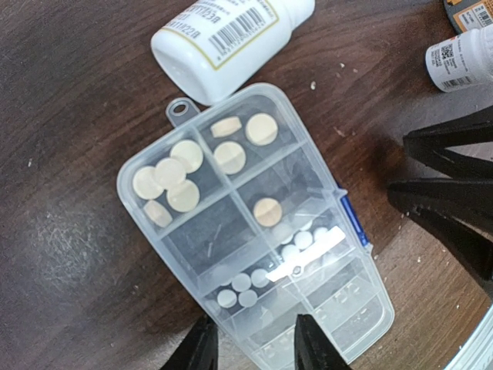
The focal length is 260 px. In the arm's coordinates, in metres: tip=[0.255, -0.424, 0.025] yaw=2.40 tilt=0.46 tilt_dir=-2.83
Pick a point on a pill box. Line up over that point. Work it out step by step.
Pill box: pixel (219, 248)
Spot straight below the gripper: (253, 321)
Gap right in the image ≈ -0.013 m
Gap up in the image ≈ 0.032 m
Image right, in the arm's axes = (cos(yaw), sin(yaw)) = (cos(2.40), sin(2.40)) = (-0.737, 0.675)
Image up, in the arm's axes = (-sin(yaw), cos(yaw)) = (-0.675, -0.737)
Move = gap right × image right + gap up × image up = -0.013 × (-0.737, 0.675) + 0.032 × (-0.675, -0.737) = (-0.012, -0.032) m
Goal = tip + move = (0.255, -0.424) + (-0.012, -0.032) = (0.243, -0.456) m
Length of the move = √((-0.012)² + (-0.032)²) = 0.034 m
Lined up before moving (within 0.02 m)? 0.034 ≥ 0.02, so no
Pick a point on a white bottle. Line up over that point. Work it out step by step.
White bottle: pixel (218, 42)
Spot straight below the gripper: (253, 321)
Gap right in the image ≈ -0.017 m
Gap up in the image ≈ 0.097 m
Image right, in the arm's axes = (cos(yaw), sin(yaw)) = (cos(2.40), sin(2.40)) = (-0.737, 0.675)
Image up, in the arm's axes = (-sin(yaw), cos(yaw)) = (-0.675, -0.737)
Move = gap right × image right + gap up × image up = -0.017 × (-0.737, 0.675) + 0.097 × (-0.675, -0.737) = (-0.053, -0.083) m
Goal = tip + move = (0.255, -0.424) + (-0.053, -0.083) = (0.202, -0.507) m
Length of the move = √((-0.053)² + (-0.083)²) = 0.098 m
Lined up before moving (within 0.02 m)? 0.098 ≥ 0.02, so no
